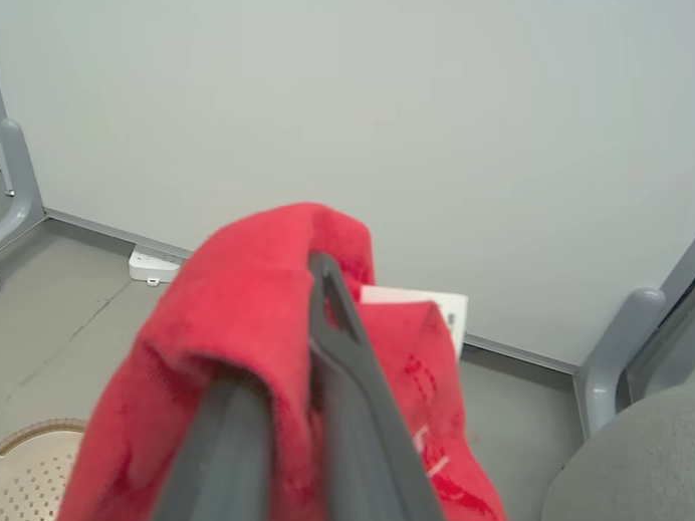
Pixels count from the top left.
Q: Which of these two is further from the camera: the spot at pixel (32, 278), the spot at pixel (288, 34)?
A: the spot at pixel (32, 278)
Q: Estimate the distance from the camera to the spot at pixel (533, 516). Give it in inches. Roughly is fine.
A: 25 inches
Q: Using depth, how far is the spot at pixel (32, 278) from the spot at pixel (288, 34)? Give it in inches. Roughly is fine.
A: 24 inches
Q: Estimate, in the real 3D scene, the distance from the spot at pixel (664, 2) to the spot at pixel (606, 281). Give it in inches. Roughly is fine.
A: 13 inches
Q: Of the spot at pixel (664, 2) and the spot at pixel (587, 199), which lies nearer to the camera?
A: the spot at pixel (664, 2)
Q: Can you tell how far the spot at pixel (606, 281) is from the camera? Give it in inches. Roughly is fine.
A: 25 inches
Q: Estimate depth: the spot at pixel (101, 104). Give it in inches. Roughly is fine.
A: 26 inches
